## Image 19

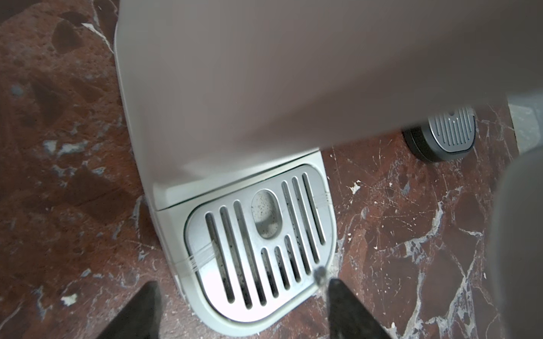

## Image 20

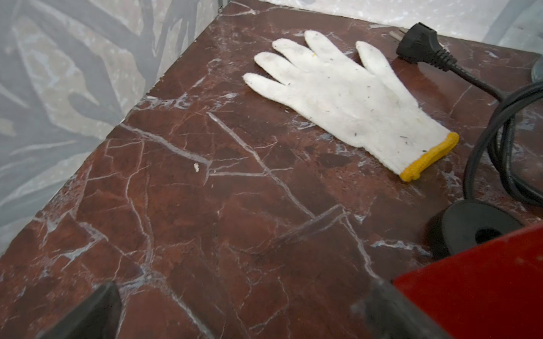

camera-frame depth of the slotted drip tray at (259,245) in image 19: 16 cm
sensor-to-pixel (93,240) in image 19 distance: 13 cm
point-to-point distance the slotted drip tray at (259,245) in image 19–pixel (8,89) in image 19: 15 cm
